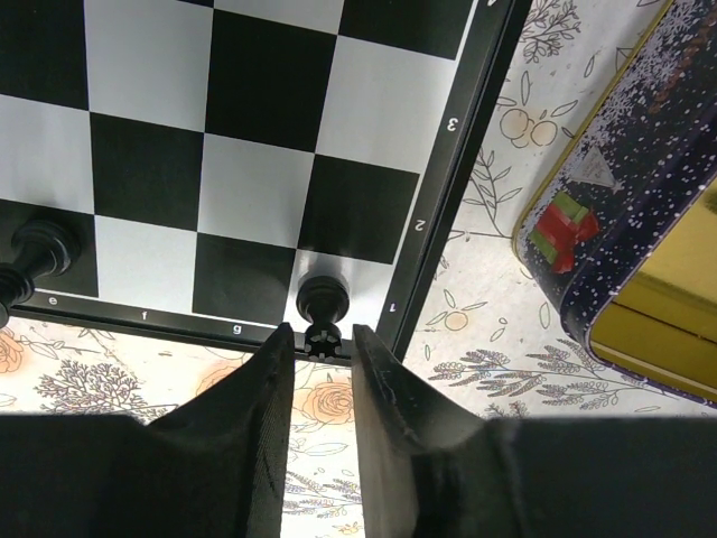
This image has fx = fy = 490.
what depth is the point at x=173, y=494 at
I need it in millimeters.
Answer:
44
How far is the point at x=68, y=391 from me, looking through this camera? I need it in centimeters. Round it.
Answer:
20
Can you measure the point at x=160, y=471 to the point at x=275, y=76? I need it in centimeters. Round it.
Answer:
11
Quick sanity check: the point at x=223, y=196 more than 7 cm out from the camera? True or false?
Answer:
true
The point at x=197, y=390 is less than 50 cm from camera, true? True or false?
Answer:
true
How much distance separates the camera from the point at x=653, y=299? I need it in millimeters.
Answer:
189
